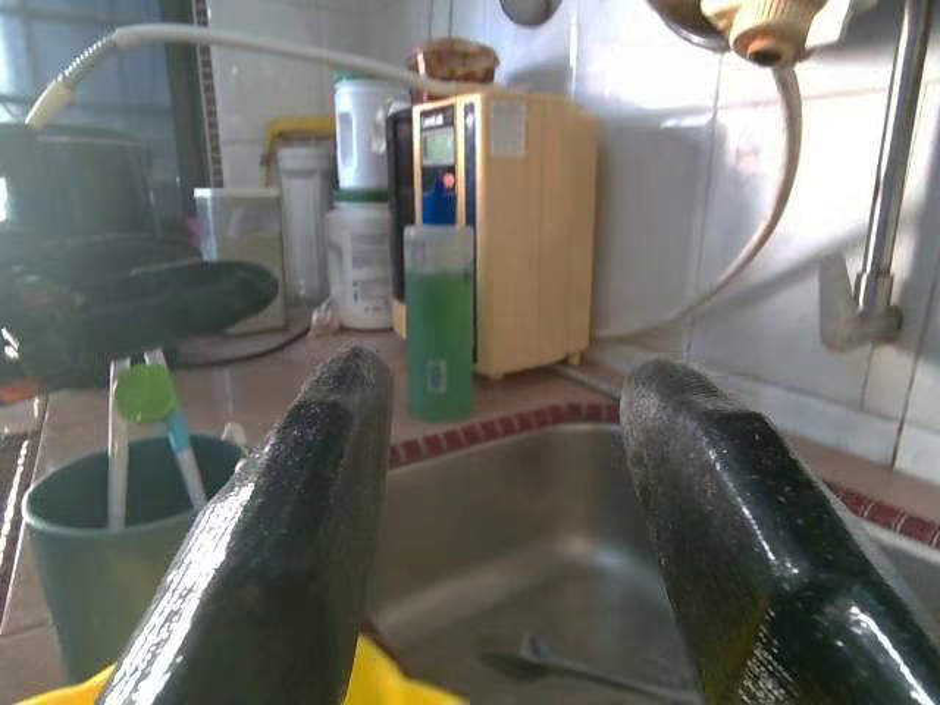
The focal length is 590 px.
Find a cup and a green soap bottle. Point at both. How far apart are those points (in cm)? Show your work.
Cup: at (99, 573), depth: about 20.1 cm
Green soap bottle: at (438, 246), depth: about 49.5 cm
Offset in the image plane: about 18.9 cm
Depth offset = 49.5 - 20.1 = 29.4 cm
Total distance = sqrt(offset in the image plane^2 + depth offset^2) = sqrt(18.9^2 + 29.4^2) = 35.0 cm
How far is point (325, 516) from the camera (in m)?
0.061
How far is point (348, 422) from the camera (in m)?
0.072
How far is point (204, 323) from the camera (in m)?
0.237
